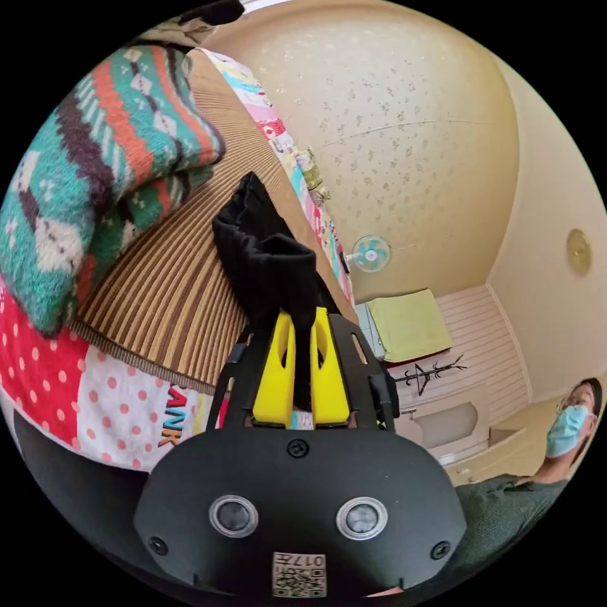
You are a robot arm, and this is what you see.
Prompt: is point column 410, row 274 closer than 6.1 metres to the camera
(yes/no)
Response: yes

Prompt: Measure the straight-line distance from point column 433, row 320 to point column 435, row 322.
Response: around 0.06 metres

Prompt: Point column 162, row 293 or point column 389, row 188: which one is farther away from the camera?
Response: point column 389, row 188

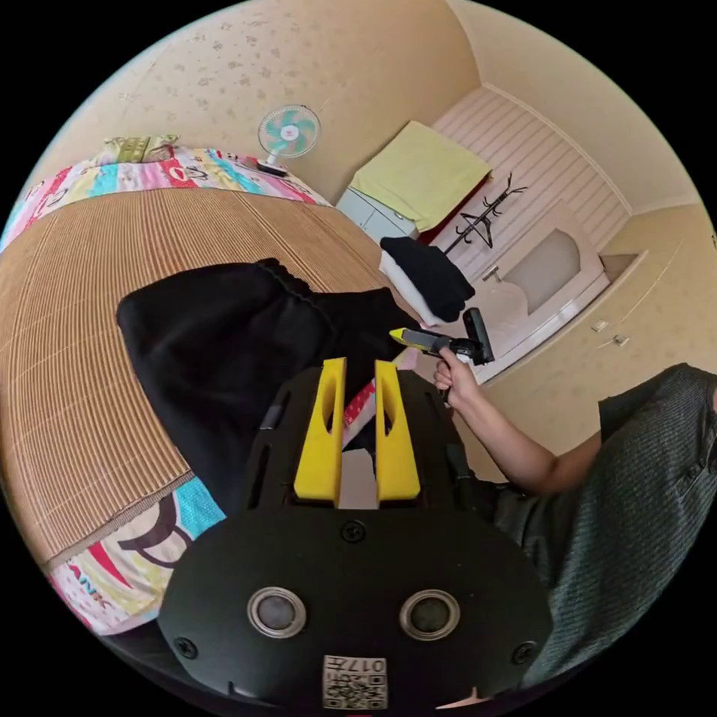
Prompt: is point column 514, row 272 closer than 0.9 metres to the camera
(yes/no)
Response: no

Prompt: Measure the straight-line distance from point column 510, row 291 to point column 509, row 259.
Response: around 0.40 metres

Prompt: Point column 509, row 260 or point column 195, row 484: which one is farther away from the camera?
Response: point column 509, row 260

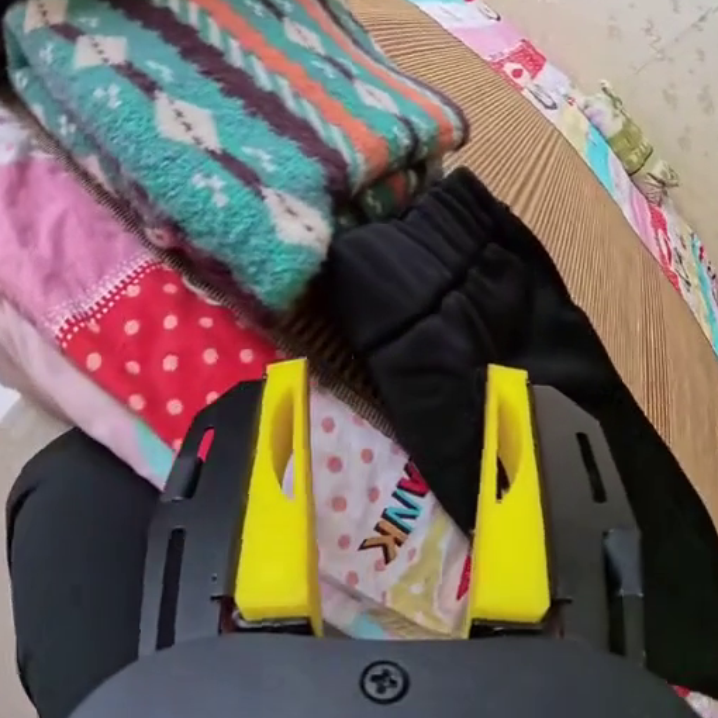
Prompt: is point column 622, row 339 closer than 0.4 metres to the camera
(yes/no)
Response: no

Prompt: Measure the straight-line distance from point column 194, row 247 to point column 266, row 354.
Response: around 0.10 metres

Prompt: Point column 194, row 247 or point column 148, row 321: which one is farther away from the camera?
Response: point column 148, row 321

